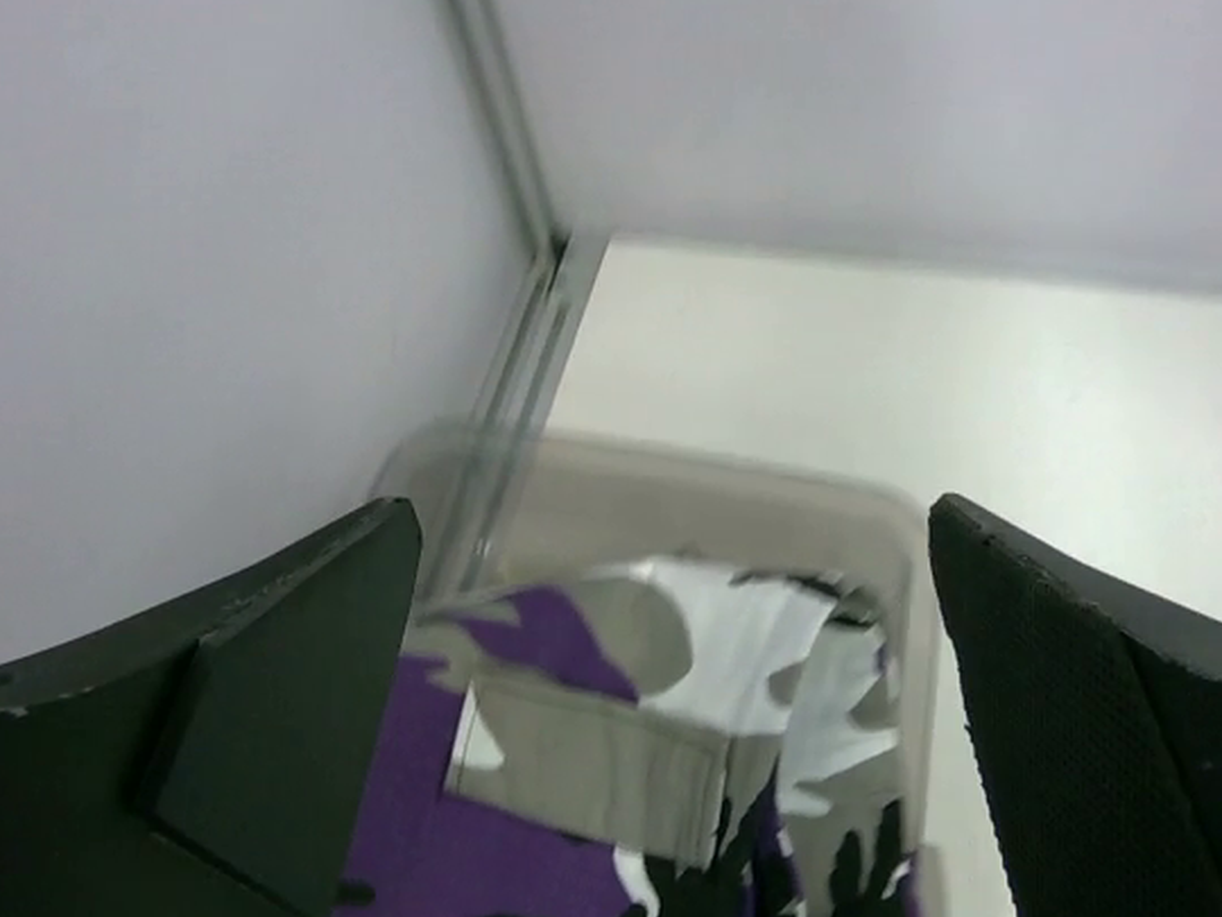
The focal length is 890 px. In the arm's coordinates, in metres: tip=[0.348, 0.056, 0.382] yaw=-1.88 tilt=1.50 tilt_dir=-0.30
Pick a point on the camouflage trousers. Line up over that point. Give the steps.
Camouflage trousers: at (643, 752)
Spot straight below the gripper: (732, 816)
Gap right in the image ≈ -0.037 m
Gap up in the image ≈ 0.029 m
Image right, in the arm's axes = (cos(yaw), sin(yaw)) = (cos(-1.88), sin(-1.88)) = (-0.304, -0.953)
Image up, in the arm's axes = (-sin(yaw), cos(yaw)) = (0.953, -0.304)
Move = gap right · image right + gap up · image up = -0.037 · (-0.304, -0.953) + 0.029 · (0.953, -0.304) = (0.039, 0.026) m
Target = tip + move = (0.348, 0.056) + (0.039, 0.026) = (0.387, 0.082) m
Length of the move = √(0.039² + 0.026²) = 0.047 m
Already lined up (within 0.02 m)? 0.047 ≥ 0.02, so no
